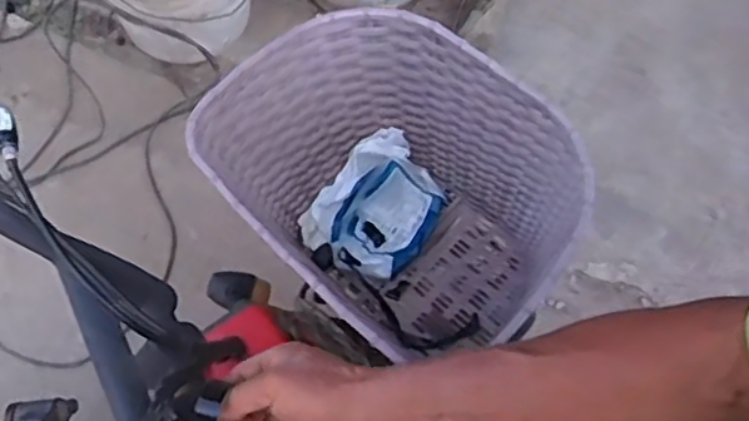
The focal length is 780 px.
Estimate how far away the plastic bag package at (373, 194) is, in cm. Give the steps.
Edges: (402, 130), (310, 250)
Actual span ≈ 17.2 cm
Span in pixels = √((402 − 310)² + (250 − 130)²) = 151 px
Distance = focal length × actual span / span in pixels = 780 × 17.2 / 151 = 88.8 cm
